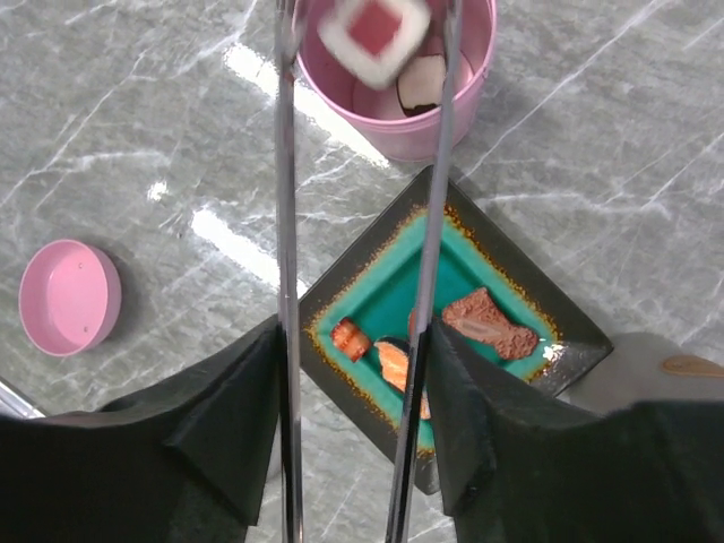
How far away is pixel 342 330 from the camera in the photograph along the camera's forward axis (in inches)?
15.14

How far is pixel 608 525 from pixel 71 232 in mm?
528

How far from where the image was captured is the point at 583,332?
1.161ft

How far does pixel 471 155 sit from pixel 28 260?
461 millimetres

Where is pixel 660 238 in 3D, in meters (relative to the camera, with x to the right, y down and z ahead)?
(0.236, -0.025, 0.360)

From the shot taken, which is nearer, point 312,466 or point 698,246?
point 698,246

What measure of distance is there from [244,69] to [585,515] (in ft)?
1.42

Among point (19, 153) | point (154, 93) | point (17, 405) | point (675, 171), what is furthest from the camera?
point (17, 405)

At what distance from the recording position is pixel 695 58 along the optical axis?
341 mm

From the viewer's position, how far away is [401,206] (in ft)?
1.21

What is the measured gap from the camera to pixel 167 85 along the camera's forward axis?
41.4 cm

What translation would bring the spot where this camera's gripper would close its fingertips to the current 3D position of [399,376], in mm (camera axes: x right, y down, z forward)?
(30, 72, 228)

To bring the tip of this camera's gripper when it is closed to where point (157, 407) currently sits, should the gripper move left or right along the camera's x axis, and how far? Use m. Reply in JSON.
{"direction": "left", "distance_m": 0.030}

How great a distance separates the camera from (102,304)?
0.44m

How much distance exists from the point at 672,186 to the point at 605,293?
0.10 metres

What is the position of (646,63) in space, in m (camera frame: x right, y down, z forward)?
(0.217, -0.162, 0.347)

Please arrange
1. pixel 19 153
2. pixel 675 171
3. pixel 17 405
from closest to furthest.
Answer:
1. pixel 675 171
2. pixel 19 153
3. pixel 17 405

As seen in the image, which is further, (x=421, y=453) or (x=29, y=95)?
(x=29, y=95)

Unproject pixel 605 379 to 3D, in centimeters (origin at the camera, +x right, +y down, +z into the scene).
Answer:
(17.8, 8.3, 33.4)

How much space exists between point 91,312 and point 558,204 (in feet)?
1.48

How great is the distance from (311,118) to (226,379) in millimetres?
343

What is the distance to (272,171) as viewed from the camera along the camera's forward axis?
1.335 feet

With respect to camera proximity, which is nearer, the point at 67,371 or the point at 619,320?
the point at 619,320

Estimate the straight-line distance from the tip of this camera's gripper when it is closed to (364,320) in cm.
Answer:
24.9

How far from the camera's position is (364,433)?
0.40m

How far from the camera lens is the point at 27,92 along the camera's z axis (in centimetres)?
44.0

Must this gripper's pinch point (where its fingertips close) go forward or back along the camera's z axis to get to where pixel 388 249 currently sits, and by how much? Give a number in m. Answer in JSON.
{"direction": "forward", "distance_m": 0.231}
